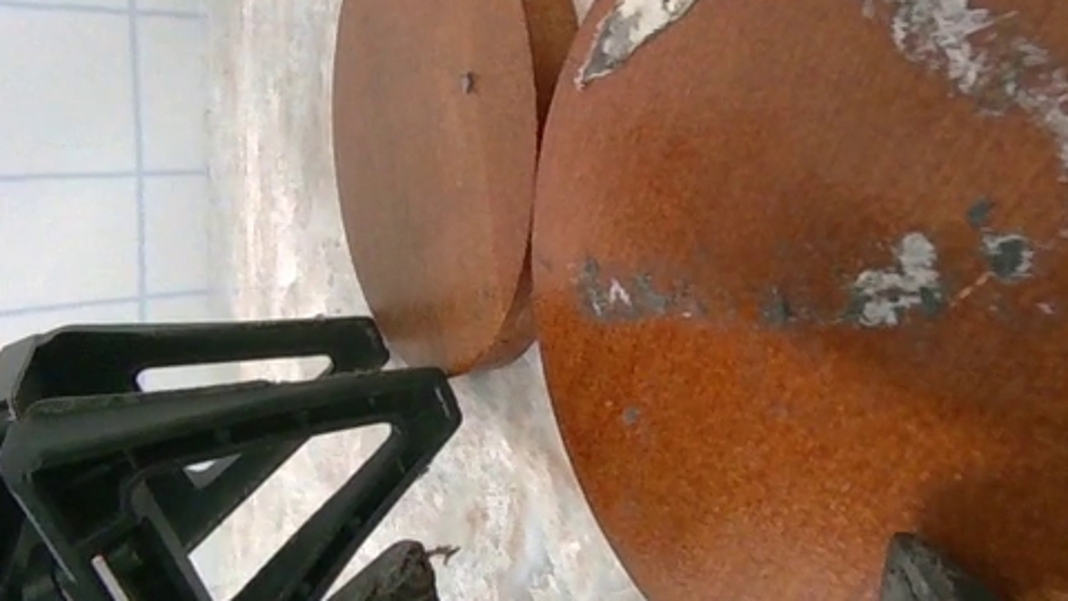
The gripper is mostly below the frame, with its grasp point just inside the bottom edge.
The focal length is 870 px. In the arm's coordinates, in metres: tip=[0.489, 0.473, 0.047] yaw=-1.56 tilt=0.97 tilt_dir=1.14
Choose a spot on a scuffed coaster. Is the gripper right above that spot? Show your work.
Scuffed coaster: at (877, 288)
Going straight down, the gripper lands at: (805, 533)
Offset right in the image: about 0.011 m
Offset up in the image: about 0.032 m
Image right, in the arm's axes = (cos(yaw), sin(yaw)) = (cos(-1.56), sin(-1.56)) = (0.011, -1.000)
Image up, in the arm's axes = (-sin(yaw), cos(yaw)) = (1.000, 0.011)
Move = offset right * image right + offset up * image up = 0.011 * (0.011, -1.000) + 0.032 * (1.000, 0.011) = (0.032, -0.011) m
Goal = tip + move = (0.489, 0.473) + (0.032, -0.011) = (0.521, 0.462) m
Length of the move = sqrt(0.032^2 + (-0.011)^2) = 0.034 m
Lined up (within 0.02 m)? 0.034 >= 0.02, so no
